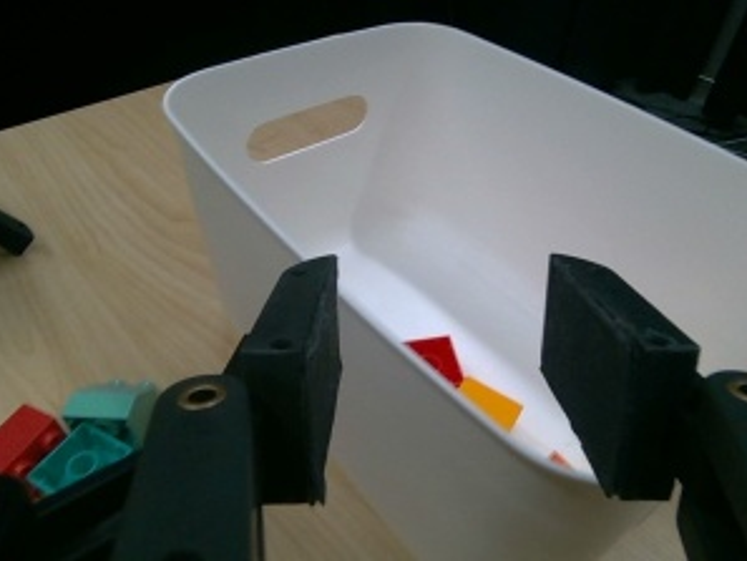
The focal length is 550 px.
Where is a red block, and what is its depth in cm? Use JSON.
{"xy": [28, 433], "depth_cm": 24.5}
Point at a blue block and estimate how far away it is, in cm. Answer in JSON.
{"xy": [89, 451], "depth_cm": 25.2}
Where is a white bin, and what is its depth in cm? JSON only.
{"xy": [499, 167], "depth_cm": 33.4}
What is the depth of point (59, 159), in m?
0.45
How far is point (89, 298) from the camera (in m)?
0.35
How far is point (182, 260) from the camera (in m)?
0.38
